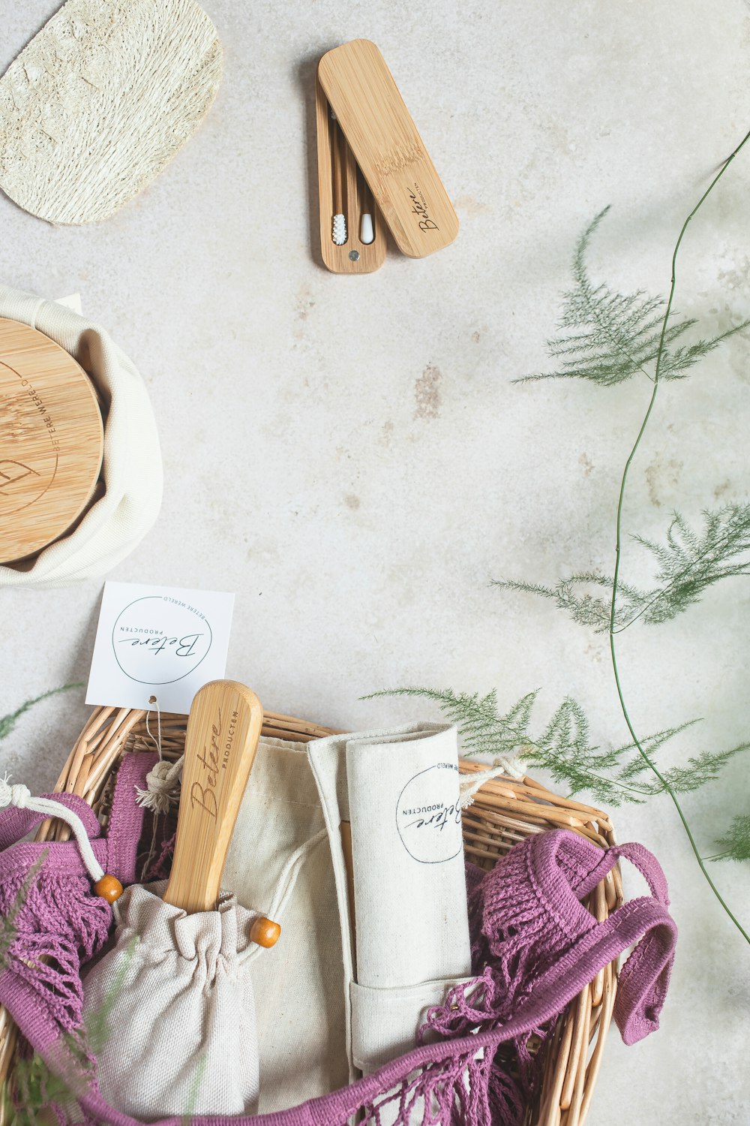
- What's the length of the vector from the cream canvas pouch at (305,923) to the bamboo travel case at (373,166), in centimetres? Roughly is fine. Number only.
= 42
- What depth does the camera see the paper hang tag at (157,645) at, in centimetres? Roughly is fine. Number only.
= 60
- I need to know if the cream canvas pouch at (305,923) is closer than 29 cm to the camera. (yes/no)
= no
